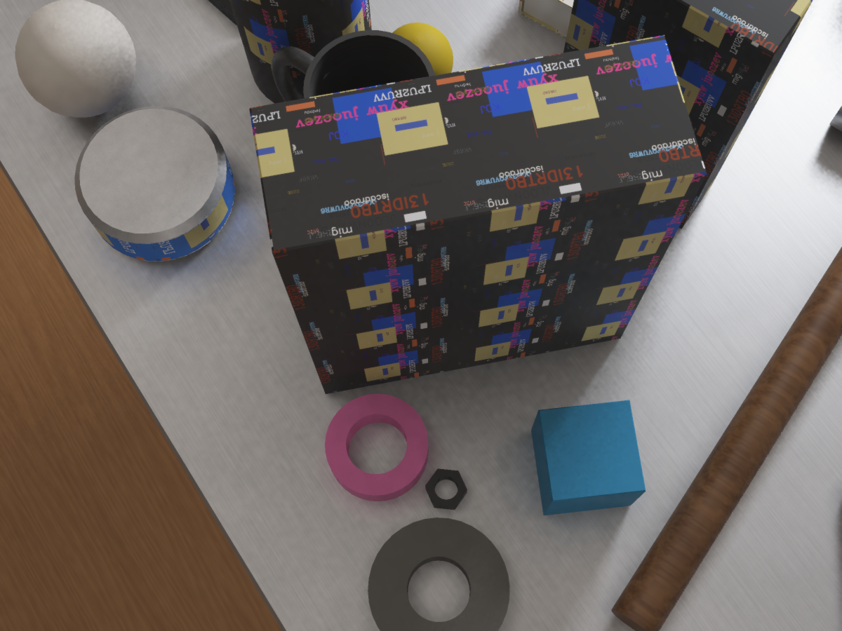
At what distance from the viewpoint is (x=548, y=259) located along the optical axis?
468 millimetres

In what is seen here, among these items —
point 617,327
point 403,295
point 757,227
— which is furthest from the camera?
point 757,227

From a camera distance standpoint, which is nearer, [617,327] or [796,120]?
[617,327]

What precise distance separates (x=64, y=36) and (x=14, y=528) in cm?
90.1

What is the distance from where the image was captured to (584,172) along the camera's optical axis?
0.414 meters

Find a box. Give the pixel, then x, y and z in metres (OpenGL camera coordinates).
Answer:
(476, 209), at (0.021, 0.040, -0.410)

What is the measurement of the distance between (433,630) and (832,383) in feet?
0.839

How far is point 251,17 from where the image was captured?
0.574 meters

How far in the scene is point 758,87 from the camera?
0.493 meters

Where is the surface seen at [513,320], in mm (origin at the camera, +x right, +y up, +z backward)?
(45, -3, -540)

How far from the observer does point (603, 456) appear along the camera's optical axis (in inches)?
21.31

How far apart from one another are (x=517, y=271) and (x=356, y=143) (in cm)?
9.9

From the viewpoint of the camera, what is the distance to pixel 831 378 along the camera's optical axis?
600mm

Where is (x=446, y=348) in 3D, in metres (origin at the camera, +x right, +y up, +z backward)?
(0.013, -0.017, -0.563)

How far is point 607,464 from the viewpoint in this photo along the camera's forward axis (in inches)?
21.25

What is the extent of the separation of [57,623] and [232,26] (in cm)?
88.9

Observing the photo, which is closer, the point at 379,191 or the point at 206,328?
the point at 379,191

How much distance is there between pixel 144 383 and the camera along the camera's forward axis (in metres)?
0.604
